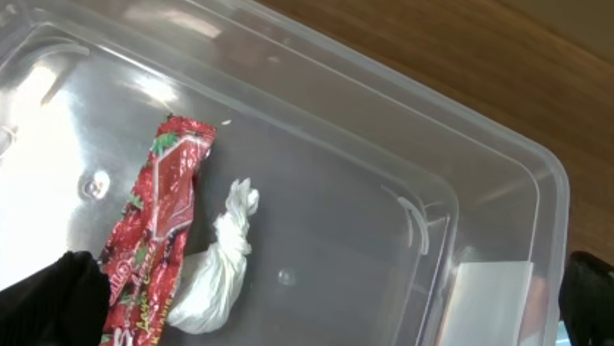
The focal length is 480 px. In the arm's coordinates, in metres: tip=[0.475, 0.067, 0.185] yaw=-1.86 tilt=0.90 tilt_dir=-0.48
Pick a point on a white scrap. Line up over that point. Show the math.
White scrap: pixel (217, 270)
Where the gripper would land: (252, 307)
Error right in the picture ≈ -0.020 m
Error up in the picture ≈ 0.016 m
Picture right, in the arm's axes = (cos(yaw), sin(yaw)) = (cos(-1.86), sin(-1.86)) = (-0.285, -0.958)
Picture up, in the arm's axes = (-sin(yaw), cos(yaw)) = (0.958, -0.285)
Move = error right * picture right + error up * picture up = -0.020 * (-0.285, -0.958) + 0.016 * (0.958, -0.285) = (0.021, 0.015) m
Target = tip + move = (0.475, 0.067) + (0.021, 0.015) = (0.496, 0.082) m
Distance to move = sqrt(0.021^2 + 0.015^2) = 0.026 m
Already lined up (within 0.02 m)? 0.026 >= 0.02, so no
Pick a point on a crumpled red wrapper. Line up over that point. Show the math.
Crumpled red wrapper: pixel (151, 233)
Where the gripper would land: (252, 307)
Error right in the picture ≈ -0.056 m
Error up in the picture ≈ 0.032 m
Picture right, in the arm's axes = (cos(yaw), sin(yaw)) = (cos(-1.86), sin(-1.86)) = (-0.285, -0.958)
Picture up, in the arm's axes = (-sin(yaw), cos(yaw)) = (0.958, -0.285)
Move = error right * picture right + error up * picture up = -0.056 * (-0.285, -0.958) + 0.032 * (0.958, -0.285) = (0.047, 0.045) m
Target = tip + move = (0.475, 0.067) + (0.047, 0.045) = (0.522, 0.112) m
Distance to move = sqrt(0.047^2 + 0.045^2) = 0.065 m
Already lined up (within 0.02 m)? 0.065 >= 0.02, so no
